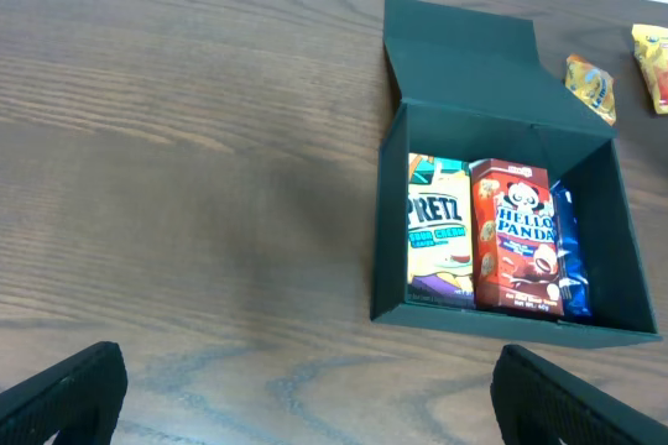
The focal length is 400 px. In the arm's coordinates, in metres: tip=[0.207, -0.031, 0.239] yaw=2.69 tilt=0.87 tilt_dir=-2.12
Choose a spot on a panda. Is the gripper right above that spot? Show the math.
Panda: at (521, 198)
Where the gripper would land: (268, 388)
Offset right in the picture ≈ 0.220 m
Offset up in the picture ≈ 0.159 m
Picture right, in the arm's axes = (cos(yaw), sin(yaw)) = (cos(2.69), sin(2.69)) = (-0.900, 0.436)
Picture up, in the arm's axes = (-sin(yaw), cos(yaw)) = (-0.436, -0.900)
Move = offset right × picture right + offset up × picture up = 0.220 × (-0.900, 0.436) + 0.159 × (-0.436, -0.900) = (-0.267, -0.047) m
Goal = tip + move = (0.207, -0.031) + (-0.267, -0.047) = (-0.060, -0.078) m
Length of the move = √((-0.267)² + (-0.047)²) = 0.271 m
Lined up (within 0.02 m)? 0.271 ≥ 0.02, so no
